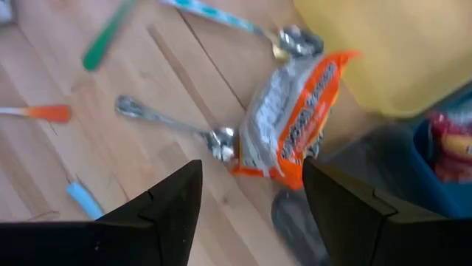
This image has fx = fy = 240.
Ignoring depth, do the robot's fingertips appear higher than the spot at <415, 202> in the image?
Yes
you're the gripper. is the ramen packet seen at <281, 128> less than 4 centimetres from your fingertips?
No
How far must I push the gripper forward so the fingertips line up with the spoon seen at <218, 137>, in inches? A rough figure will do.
6 inches
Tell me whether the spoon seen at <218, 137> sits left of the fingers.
Yes
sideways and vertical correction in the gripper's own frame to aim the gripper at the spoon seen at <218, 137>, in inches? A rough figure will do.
Left: 1 inch; down: 2 inches
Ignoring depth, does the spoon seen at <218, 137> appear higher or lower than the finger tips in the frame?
Higher
